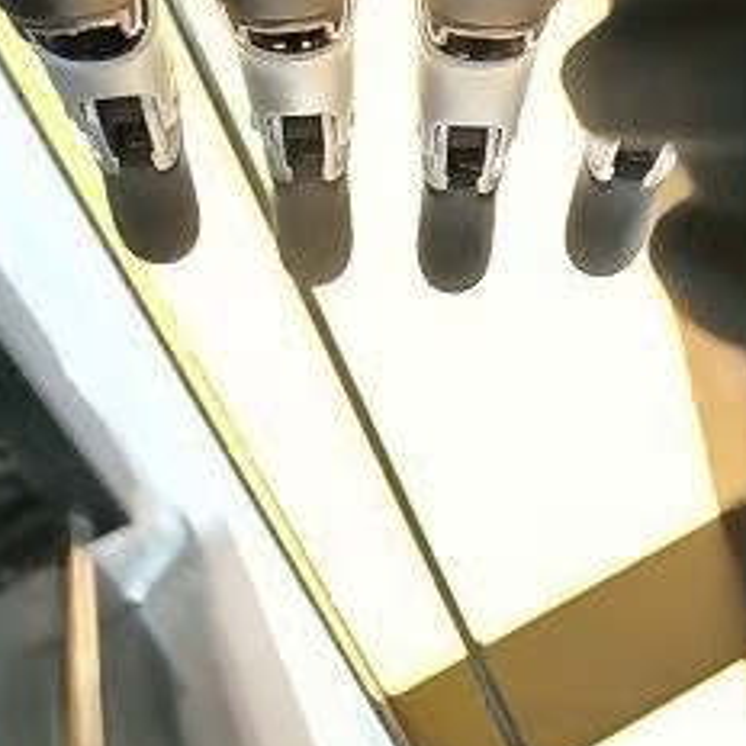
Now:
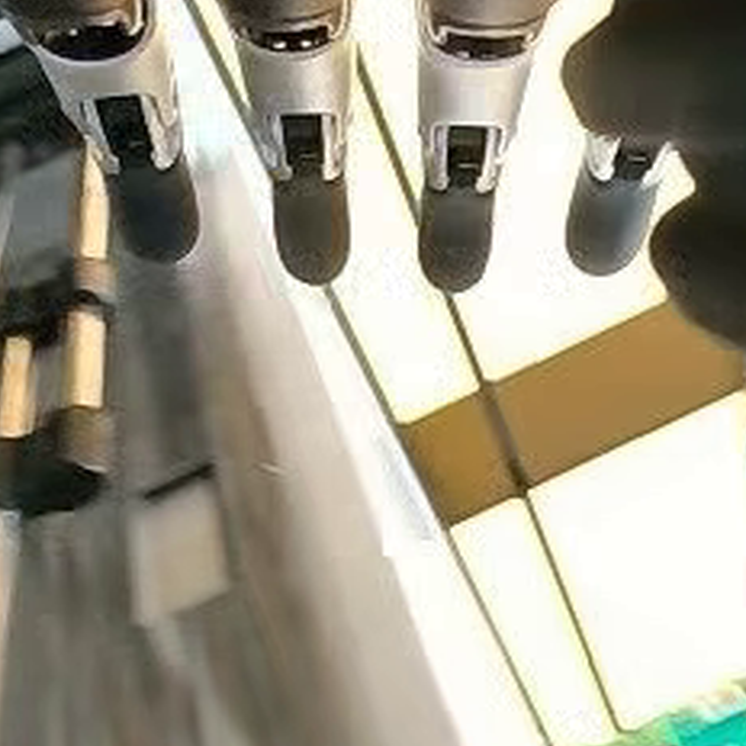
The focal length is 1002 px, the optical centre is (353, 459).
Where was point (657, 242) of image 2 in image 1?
on the gripper
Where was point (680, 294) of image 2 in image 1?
on the gripper
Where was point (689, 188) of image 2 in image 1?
on the gripper
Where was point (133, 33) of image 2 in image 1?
on the gripper
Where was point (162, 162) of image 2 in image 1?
on the gripper
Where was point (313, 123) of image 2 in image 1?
on the gripper
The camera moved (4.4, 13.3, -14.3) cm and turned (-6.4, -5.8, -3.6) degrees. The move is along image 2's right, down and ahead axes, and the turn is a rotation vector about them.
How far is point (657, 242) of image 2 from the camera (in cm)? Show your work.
Match in image 1: it moves with the camera, so can't triangulate
Estimated depth ≈ 7.6 cm
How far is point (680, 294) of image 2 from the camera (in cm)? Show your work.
Match in image 1: it moves with the camera, so can't triangulate
Estimated depth ≈ 7.4 cm
